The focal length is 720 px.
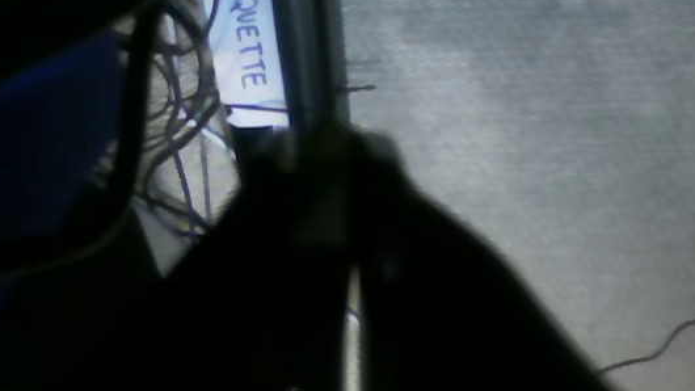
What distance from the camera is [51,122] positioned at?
173mm

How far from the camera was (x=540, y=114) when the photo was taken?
1.772 feet

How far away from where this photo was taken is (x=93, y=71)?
0.618 feet

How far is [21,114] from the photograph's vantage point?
165mm

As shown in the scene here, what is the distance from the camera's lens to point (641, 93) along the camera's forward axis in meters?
0.529

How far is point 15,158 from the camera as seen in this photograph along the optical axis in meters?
0.162

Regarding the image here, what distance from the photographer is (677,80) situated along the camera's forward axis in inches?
20.61

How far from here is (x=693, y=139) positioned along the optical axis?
546mm
